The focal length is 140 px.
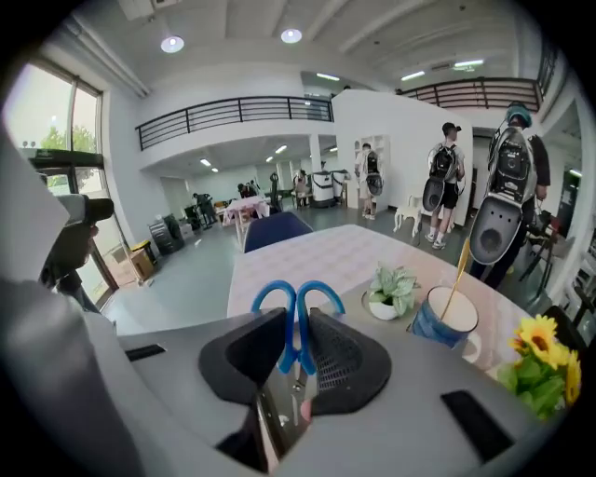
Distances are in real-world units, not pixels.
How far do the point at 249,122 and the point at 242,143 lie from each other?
0.871 meters

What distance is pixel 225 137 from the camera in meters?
2.943

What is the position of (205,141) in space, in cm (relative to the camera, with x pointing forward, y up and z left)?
(277.8, 257.0, 243.1)

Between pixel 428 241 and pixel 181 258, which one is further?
pixel 181 258

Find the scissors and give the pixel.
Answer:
(296, 347)

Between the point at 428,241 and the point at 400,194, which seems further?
the point at 400,194

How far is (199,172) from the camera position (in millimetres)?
5035

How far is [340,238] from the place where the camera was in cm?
62.6

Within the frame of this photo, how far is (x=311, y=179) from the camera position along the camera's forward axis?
12.803 feet

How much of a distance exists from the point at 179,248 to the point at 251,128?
11.831 ft

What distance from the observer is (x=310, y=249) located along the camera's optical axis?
0.569 metres

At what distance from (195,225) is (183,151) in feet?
9.088

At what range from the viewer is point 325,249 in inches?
21.83

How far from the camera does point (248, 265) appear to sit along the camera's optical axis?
0.510 metres

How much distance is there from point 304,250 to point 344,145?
4530 mm

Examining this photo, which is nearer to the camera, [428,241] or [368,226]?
[428,241]

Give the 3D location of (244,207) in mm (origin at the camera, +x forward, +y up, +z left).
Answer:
(1871, 469, 774)

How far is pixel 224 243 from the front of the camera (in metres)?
2.699
